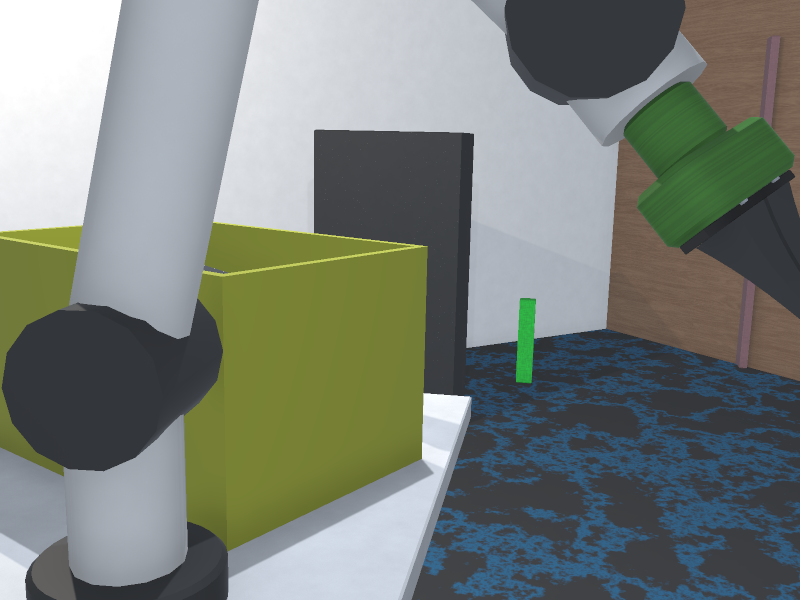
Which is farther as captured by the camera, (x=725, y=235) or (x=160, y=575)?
(x=160, y=575)

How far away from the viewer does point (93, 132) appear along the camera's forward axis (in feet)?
10.092

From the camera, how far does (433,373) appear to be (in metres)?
2.970

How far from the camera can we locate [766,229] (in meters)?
0.495

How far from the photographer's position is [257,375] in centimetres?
67.1

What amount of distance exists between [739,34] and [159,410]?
391.7 centimetres

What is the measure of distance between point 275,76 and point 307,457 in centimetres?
289.8

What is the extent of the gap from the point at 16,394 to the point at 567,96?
0.375m

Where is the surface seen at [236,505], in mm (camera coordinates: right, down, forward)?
(-129, 163, 672)

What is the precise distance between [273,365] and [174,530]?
162 mm

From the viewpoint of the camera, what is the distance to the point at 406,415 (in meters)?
0.841

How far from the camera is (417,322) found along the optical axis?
0.835m

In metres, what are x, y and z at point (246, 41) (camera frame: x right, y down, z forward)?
(-0.093, -0.156, 0.512)

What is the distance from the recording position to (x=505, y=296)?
4242 mm

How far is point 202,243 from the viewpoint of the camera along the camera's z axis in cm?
53.5

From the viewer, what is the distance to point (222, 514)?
26.28 inches

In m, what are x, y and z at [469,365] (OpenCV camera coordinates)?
(0.315, 0.297, 3.846)

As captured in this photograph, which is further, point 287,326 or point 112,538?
point 287,326

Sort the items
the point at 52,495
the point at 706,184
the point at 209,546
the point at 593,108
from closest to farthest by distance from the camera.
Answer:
the point at 706,184
the point at 593,108
the point at 209,546
the point at 52,495

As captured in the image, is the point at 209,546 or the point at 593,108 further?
the point at 209,546

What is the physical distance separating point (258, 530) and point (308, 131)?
297.6 centimetres

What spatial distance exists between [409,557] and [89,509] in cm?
25.1

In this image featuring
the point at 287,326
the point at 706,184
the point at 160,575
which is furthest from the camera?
the point at 287,326
